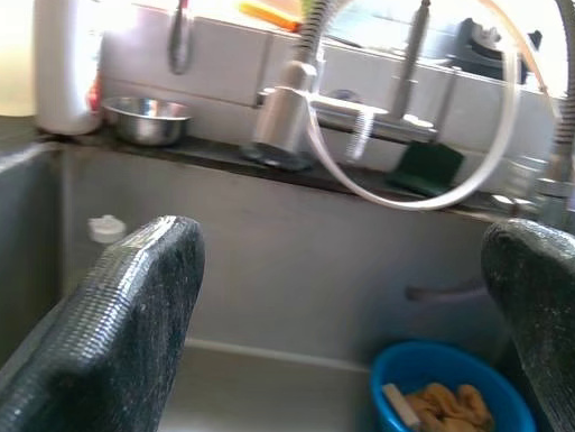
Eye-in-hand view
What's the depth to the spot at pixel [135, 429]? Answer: About 2.6 inches.
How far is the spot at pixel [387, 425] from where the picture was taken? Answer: About 16.8 inches.
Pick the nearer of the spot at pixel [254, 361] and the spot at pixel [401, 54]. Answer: The spot at pixel [401, 54].
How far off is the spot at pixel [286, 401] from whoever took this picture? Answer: About 19.5 inches.
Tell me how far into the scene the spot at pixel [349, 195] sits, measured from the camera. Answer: About 17.9 inches.
